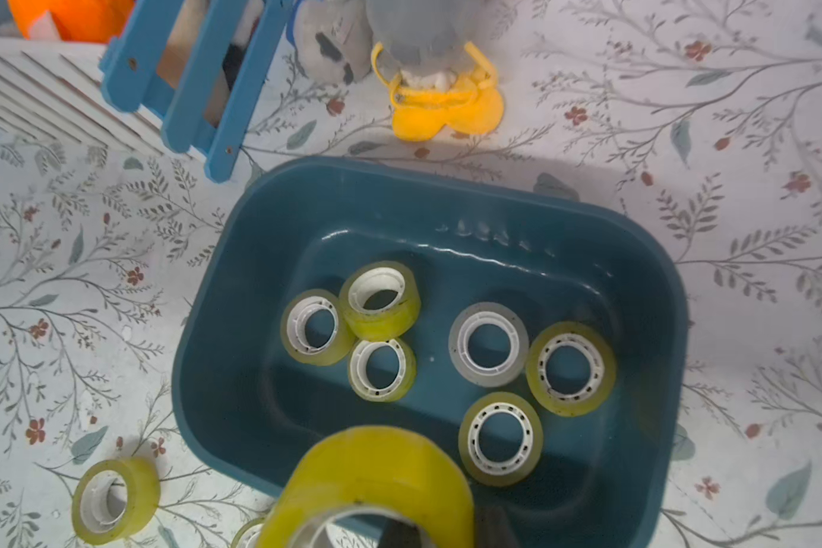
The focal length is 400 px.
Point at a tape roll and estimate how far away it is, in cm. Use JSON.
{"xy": [119, 487], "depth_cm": 27.8}
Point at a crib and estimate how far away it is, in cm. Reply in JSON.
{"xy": [8, 86], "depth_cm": 29.0}
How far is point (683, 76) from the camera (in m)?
0.272
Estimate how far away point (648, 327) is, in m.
0.202
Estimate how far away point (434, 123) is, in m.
0.293
